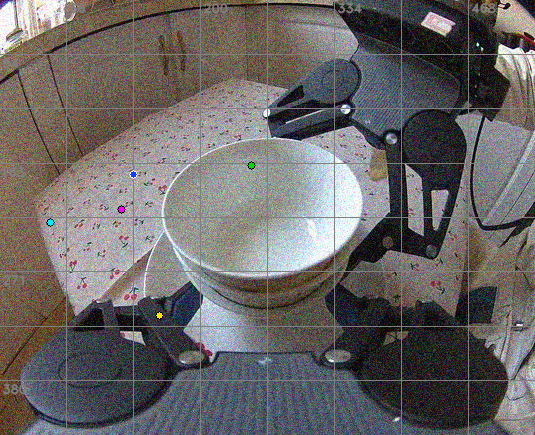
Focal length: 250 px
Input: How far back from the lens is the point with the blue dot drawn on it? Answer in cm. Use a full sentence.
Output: The distance between the camera and the point with the blue dot drawn on it comes out to 32.3 cm.
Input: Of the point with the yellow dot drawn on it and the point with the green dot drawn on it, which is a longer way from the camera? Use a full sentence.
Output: Looking at the point with the yellow dot drawn on it and the point with the green dot drawn on it, the one further back is the point with the green dot drawn on it.
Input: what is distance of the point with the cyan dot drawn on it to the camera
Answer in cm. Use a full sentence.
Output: The point with the cyan dot drawn on it appears at a camera distance of 26.5 cm.
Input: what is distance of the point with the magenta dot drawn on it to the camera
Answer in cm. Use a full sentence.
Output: The range from the camera to the point with the magenta dot drawn on it is 27.8 cm.
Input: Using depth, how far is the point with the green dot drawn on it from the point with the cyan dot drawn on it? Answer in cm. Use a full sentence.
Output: The straight-line distance between the point with the green dot drawn on it and the point with the cyan dot drawn on it is 32.4 cm.
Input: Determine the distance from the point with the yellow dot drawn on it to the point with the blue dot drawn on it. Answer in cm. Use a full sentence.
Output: A string stretched from the point with the yellow dot drawn on it to the point with the blue dot drawn on it would measure 30.6 cm.
